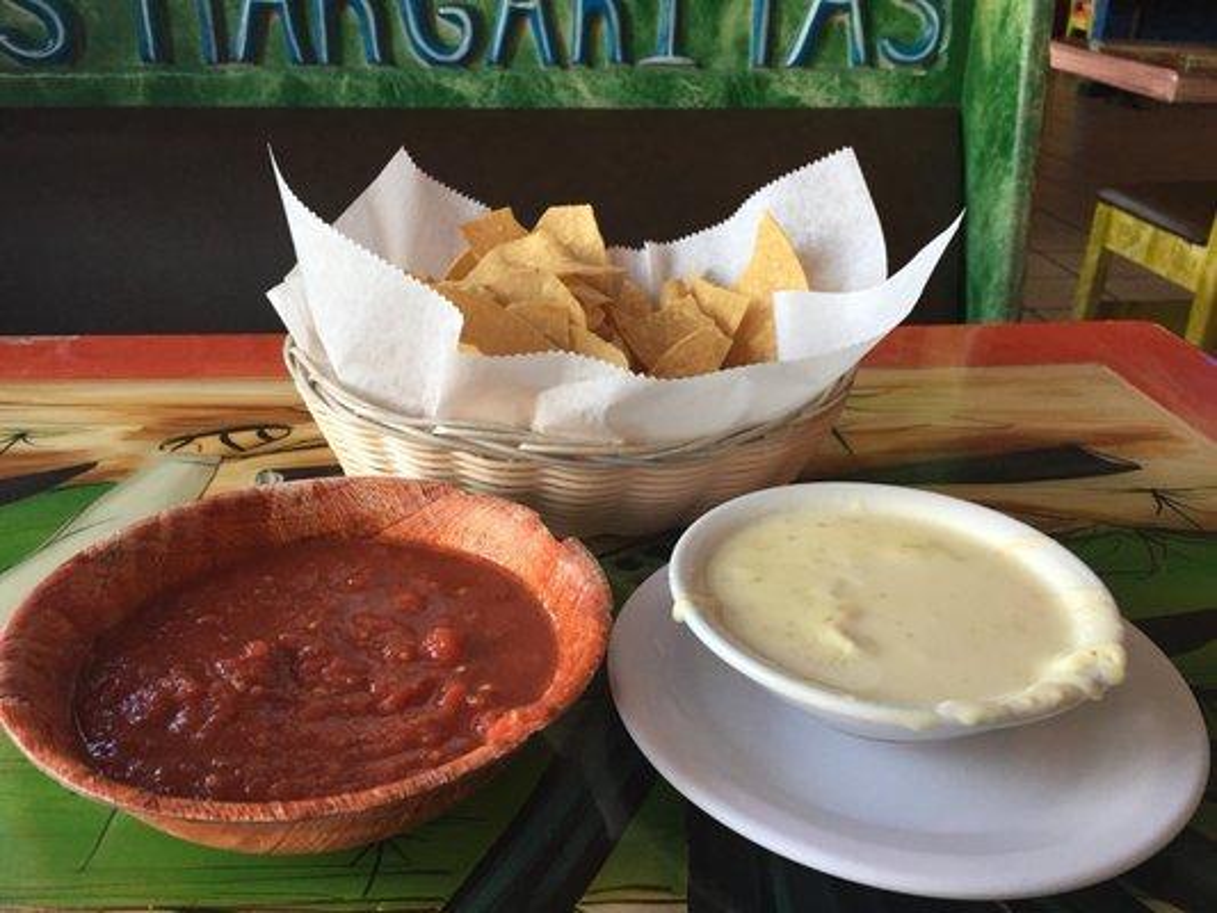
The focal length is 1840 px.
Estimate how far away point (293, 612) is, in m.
0.570
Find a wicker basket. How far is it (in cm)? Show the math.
Location: (567, 466)
Edge pixels: (325, 434), (795, 475)
Size in the image = sqrt((795 - 325)**2 + (475 - 434)**2) = 472 px
True size ~ 16.6 cm
Distance from the camera = focal length * true size / size in the image = 1840 * 16.6 / 472 = 64.7 cm
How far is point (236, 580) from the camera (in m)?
0.585
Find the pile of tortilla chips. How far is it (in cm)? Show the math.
Location: (606, 302)
Edge pixels: (432, 284), (770, 316)
Size in the image = sqrt((770 - 432)**2 + (316 - 284)**2) = 340 px
True size ~ 13.2 cm
Distance from the camera = focal length * true size / size in the image = 1840 * 13.2 / 340 = 71.4 cm
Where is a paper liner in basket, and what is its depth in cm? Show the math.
Location: (576, 389)
Edge pixels: (281, 313), (912, 306)
Size in the image = sqrt((912 - 281)**2 + (313 - 306)**2) = 631 px
True size ~ 22.2 cm
Distance from the camera = focal length * true size / size in the image = 1840 * 22.2 / 631 = 64.7 cm
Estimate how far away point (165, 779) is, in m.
0.509
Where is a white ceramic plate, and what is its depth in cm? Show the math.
Location: (916, 788)
Edge pixels: (629, 729), (1190, 815)
Size in the image = sqrt((1190 - 629)**2 + (815 - 729)**2) = 568 px
True size ~ 16.3 cm
Distance from the camera = focal length * true size / size in the image = 1840 * 16.3 / 568 = 52.8 cm
